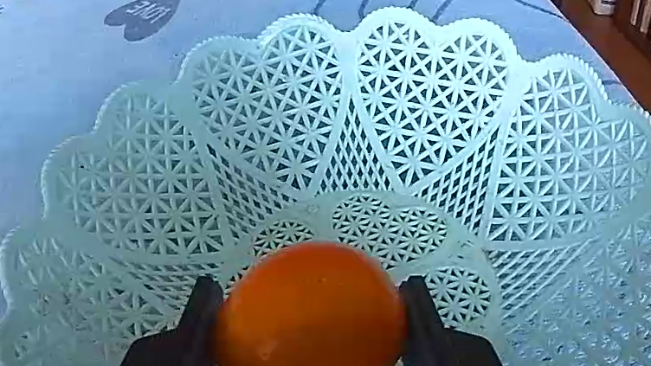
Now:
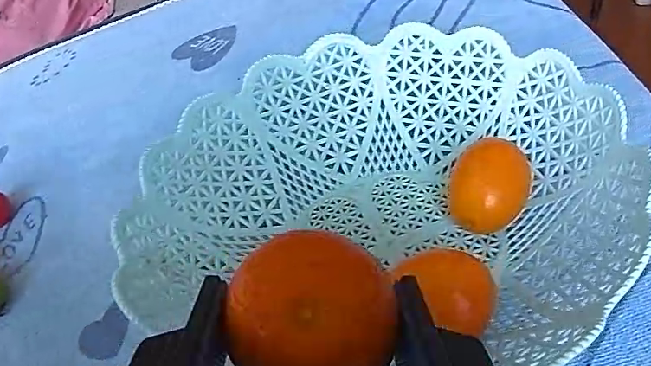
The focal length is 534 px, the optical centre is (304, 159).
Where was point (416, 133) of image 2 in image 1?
[391, 144]
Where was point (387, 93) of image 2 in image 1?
[358, 92]
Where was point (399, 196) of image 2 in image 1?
[367, 224]
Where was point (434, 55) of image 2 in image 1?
[419, 49]
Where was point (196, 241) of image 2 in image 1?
[111, 272]
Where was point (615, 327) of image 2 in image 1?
out of view
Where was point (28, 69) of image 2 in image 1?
out of view
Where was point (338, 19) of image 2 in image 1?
out of view
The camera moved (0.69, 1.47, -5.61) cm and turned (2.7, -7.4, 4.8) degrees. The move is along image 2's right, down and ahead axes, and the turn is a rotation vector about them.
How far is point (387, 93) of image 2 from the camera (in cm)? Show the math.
Same point in image 1: (358, 92)
Lens distortion: small
Without the rotation = (358, 92) rotated by (-2.7, 7.4, -4.8) degrees = (424, 109)
Disparity in x = 424 - 387 = 37 px
Pixels from centre = 424 - 304 = 120 px
Depth = (focal length * move right - pixels from centre * move ahead) / disparity = (534 * 0.69 - 120 * (-5.61)) / 37 = (368.46 - (-673.2)) / 37 = 1041.66 / 37 = 28.2 cm
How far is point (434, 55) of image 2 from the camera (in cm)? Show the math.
Same point in image 1: (419, 49)
Lens distortion: small
Without the rotation = (419, 49) rotated by (-2.7, 7.4, -4.8) degrees = (483, 59)
Disparity in x = 483 - 434 = 49 px
Pixels from centre = 483 - 304 = 179 px
Depth = (focal length * move right - pixels from centre * move ahead) / disparity = (534 * 0.69 - 179 * (-5.61)) / 49 = (368.46 - (-1004.19)) / 49 = 1372.65 / 49 = 28.0 cm
